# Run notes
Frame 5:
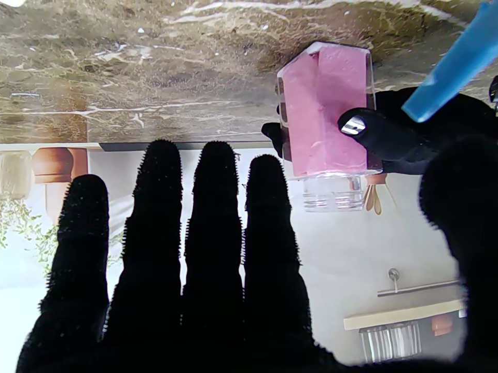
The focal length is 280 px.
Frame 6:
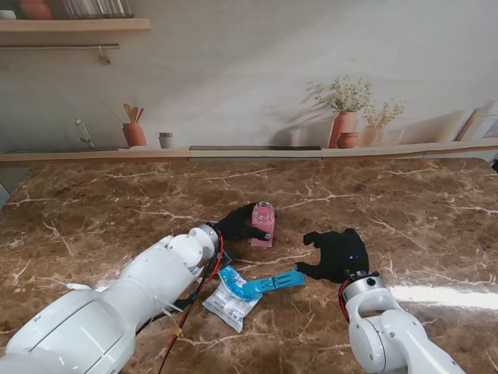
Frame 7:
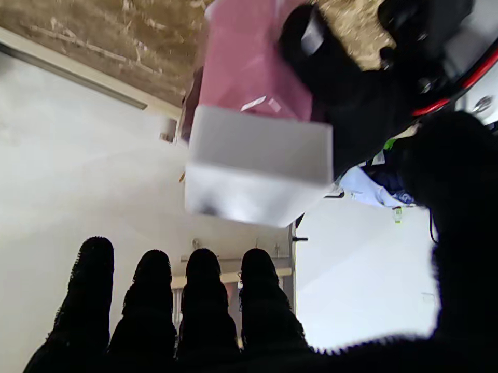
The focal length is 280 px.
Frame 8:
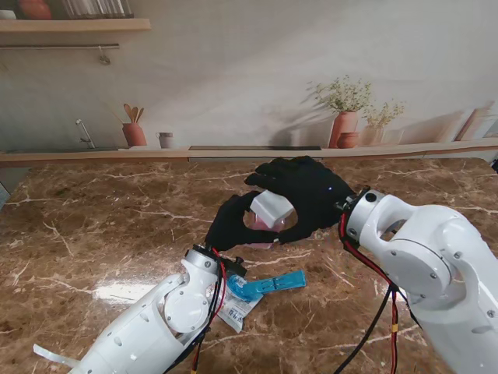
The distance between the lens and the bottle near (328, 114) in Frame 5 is 228 millimetres.
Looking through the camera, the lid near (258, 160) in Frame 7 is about 109 millimetres away.
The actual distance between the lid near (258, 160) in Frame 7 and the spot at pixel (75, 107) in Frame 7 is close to 613 millimetres.
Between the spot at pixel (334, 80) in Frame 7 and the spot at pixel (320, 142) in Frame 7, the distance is 33 millimetres.
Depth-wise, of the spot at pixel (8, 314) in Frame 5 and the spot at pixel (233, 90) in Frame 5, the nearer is the spot at pixel (233, 90) in Frame 5.
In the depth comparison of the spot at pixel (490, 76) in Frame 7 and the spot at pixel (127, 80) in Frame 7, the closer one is the spot at pixel (490, 76) in Frame 7.
